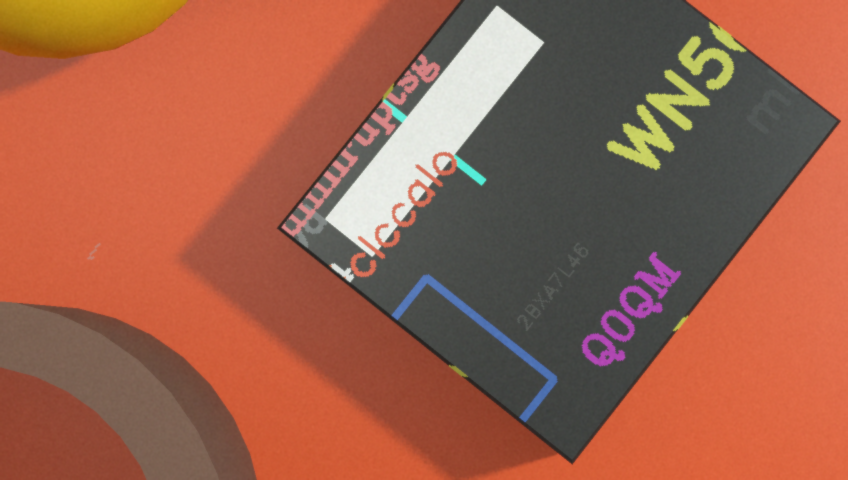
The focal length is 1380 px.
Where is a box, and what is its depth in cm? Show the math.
Pixel: (558, 194)
Edge pixels: (424, 346), (694, 8)
Apparent size = sqrt((694 - 424)^2 + (346 - 8)^2) = 433 px
True size: about 9.0 cm
Distance from the camera = focal length * true size / apparent size = 1380 * 9.0 / 433 = 28.7 cm
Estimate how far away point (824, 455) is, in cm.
30.5
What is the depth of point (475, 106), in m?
0.28
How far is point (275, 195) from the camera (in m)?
0.31
